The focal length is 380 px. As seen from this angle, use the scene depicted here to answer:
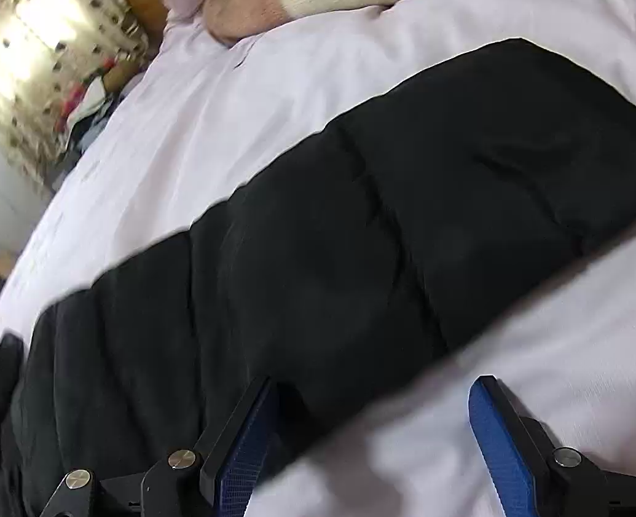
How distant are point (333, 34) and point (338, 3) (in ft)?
0.128

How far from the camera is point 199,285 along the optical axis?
173 millimetres

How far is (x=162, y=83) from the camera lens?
672mm

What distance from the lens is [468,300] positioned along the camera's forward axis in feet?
0.355

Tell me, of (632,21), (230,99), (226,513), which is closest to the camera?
(226,513)

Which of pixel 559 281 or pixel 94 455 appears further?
pixel 94 455

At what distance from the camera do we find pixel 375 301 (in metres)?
0.118

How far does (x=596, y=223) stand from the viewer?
0.314ft

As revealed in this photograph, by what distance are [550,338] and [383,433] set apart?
61 mm

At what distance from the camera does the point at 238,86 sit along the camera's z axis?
338 mm

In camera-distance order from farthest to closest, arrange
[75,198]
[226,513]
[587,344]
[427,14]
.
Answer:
[75,198]
[427,14]
[587,344]
[226,513]

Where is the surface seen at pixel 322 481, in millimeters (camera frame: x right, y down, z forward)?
(-1, 75, 112)

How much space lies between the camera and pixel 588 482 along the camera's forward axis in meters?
0.050

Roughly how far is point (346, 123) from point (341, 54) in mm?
112

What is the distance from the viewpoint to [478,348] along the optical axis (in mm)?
107

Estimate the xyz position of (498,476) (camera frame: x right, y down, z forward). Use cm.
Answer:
(4.3, 5.3, 7.3)

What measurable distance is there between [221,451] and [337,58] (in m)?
0.254

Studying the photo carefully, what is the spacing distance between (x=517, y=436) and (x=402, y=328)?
51 millimetres

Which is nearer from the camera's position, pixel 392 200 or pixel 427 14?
pixel 392 200

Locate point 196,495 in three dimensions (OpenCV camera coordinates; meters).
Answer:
(-0.028, 0.049, 0.066)

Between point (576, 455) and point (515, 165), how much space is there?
96mm

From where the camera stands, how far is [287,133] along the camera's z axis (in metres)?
0.234

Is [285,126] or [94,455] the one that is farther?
[285,126]
